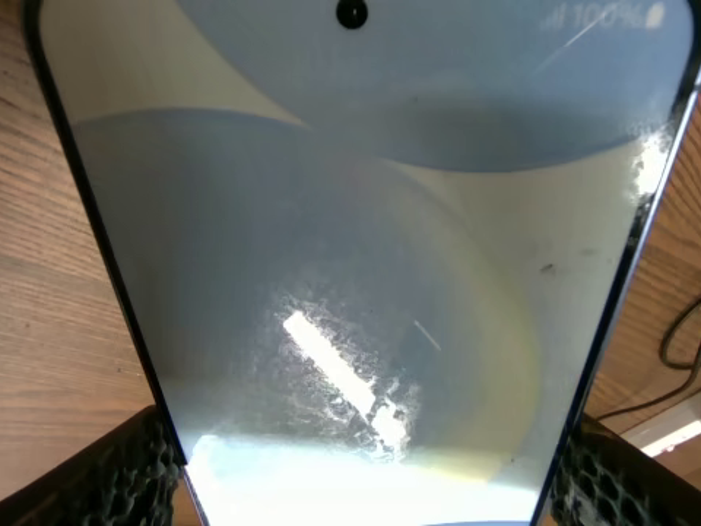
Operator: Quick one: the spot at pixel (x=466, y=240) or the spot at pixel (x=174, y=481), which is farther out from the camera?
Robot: The spot at pixel (x=174, y=481).
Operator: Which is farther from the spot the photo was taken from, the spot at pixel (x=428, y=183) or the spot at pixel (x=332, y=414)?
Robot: The spot at pixel (x=332, y=414).
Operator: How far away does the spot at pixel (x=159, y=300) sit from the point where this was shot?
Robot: 7.5 cm.
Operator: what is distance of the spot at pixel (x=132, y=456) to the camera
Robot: 7.8 cm.
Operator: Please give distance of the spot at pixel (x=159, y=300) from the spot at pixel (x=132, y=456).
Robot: 2.7 cm.
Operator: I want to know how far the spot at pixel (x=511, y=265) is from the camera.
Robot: 6.6 cm.
